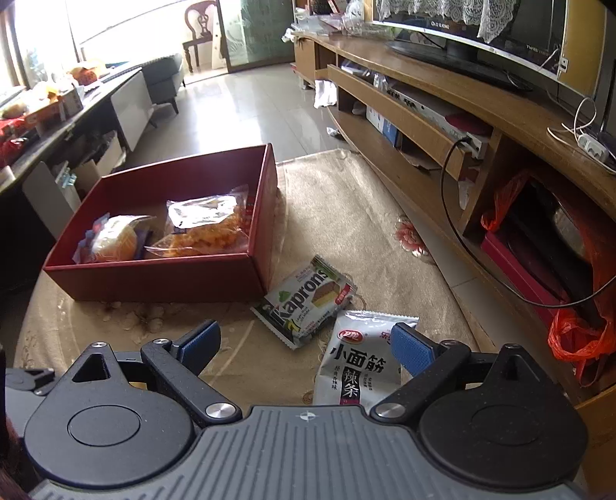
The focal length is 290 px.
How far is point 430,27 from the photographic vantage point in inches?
21.14

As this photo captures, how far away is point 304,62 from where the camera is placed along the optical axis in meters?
1.25

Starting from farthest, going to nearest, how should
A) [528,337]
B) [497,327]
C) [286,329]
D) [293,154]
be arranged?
[293,154] > [497,327] > [528,337] > [286,329]

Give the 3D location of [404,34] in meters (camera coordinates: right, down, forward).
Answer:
(0.386, -0.902, 0.840)

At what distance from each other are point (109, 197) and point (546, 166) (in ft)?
2.30

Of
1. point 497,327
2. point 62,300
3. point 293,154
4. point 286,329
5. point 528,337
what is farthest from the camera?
point 293,154

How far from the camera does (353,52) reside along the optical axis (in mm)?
603

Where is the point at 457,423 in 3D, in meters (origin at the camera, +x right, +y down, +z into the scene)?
(0.031, 0.035, 0.047)

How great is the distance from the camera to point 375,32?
0.85 meters

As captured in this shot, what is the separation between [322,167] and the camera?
0.40 meters

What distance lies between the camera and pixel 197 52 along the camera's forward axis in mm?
2466

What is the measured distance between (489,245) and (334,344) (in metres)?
0.40

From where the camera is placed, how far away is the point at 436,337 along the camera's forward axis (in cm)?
23.3

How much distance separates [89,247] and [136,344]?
0.442 feet

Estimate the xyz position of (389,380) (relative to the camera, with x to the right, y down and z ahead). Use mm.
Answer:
(63, 94, 203)

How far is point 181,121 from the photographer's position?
136.8 cm

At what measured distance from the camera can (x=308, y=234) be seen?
1.051 feet

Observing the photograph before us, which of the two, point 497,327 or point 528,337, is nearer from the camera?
point 528,337

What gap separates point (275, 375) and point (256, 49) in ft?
9.17

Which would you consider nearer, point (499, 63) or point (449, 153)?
point (449, 153)

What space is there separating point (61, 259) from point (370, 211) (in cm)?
39.9

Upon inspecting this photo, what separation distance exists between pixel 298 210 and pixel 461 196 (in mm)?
441
